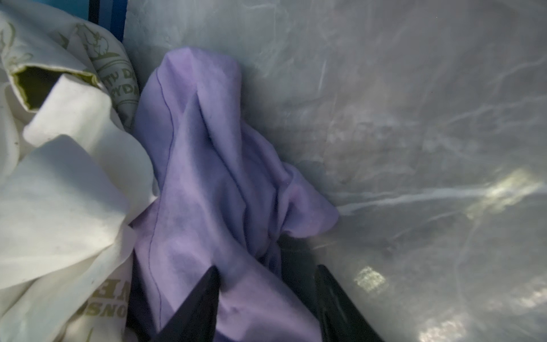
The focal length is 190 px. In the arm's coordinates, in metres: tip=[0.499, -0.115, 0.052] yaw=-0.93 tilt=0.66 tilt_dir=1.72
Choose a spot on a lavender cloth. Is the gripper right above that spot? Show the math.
Lavender cloth: at (234, 198)
Going straight down, the gripper lands at: (265, 275)
Error right in the image ≈ -0.016 m
Error up in the image ≈ 0.035 m
Image right, in the arm's axes = (cos(yaw), sin(yaw)) = (cos(-0.93), sin(-0.93)) = (0.598, -0.802)
Image up, in the arm's axes = (-sin(yaw), cos(yaw)) = (0.802, 0.598)
Move = error right × image right + error up × image up = -0.016 × (0.598, -0.802) + 0.035 × (0.802, 0.598) = (0.019, 0.034) m
New position = tip + move = (0.499, -0.115) + (0.019, 0.034) = (0.518, -0.081) m
Distance to move = √(0.019² + 0.034²) = 0.039 m
Lined up (within 0.02 m)? 0.039 ≥ 0.02, so no
